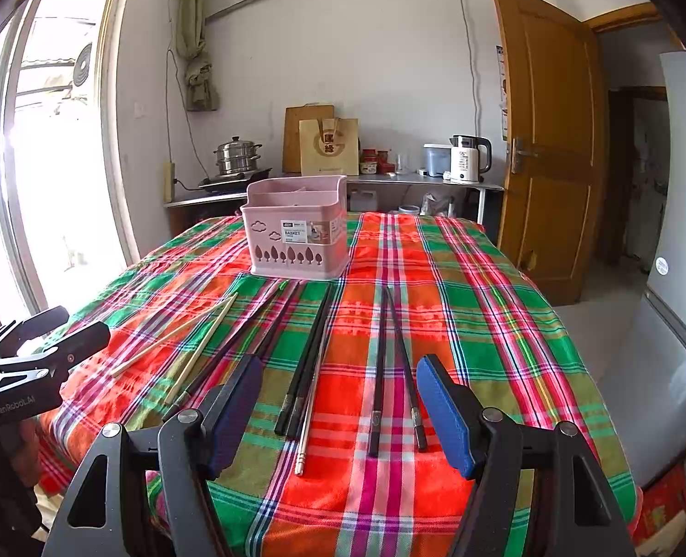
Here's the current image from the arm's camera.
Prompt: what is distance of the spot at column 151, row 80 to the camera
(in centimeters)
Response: 101.5 centimeters

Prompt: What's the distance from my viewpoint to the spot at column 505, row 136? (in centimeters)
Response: 142.5 centimeters

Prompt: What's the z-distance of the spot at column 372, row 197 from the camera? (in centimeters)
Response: 159.9 centimeters

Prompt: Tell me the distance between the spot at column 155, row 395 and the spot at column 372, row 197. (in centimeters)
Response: 154.6 centimeters

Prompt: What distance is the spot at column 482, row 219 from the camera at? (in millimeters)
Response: 1274 millimeters

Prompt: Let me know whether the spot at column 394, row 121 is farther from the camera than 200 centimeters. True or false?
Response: false

